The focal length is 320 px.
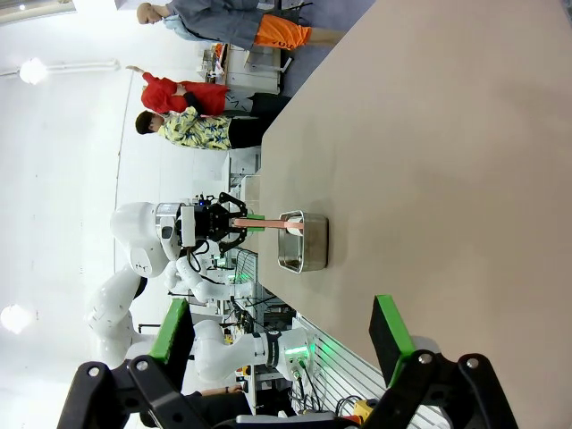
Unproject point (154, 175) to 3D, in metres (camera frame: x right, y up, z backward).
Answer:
(-2.021, 0.683, -4.632)

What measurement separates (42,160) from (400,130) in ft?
17.305

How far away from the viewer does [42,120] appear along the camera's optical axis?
3.836m

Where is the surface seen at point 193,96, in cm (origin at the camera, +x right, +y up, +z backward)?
(-83.8, 110.7, -268.6)

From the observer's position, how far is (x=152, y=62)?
4.257 m

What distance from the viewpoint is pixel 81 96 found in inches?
160.18

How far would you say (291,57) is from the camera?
394.2 centimetres

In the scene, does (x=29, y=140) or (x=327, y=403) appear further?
(x=29, y=140)

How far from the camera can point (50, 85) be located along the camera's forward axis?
12.543 feet

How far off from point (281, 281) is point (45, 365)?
17.643ft

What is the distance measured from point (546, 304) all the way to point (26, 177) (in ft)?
18.304

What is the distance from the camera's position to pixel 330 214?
0.633 metres

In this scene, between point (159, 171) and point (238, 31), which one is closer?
point (238, 31)

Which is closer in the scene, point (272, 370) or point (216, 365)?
point (216, 365)

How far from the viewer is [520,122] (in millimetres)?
230

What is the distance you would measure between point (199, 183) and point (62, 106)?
261.3cm

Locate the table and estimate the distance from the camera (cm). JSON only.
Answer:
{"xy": [464, 162], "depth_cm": 30.5}

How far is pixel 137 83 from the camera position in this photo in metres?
4.387

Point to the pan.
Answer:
[303, 241]
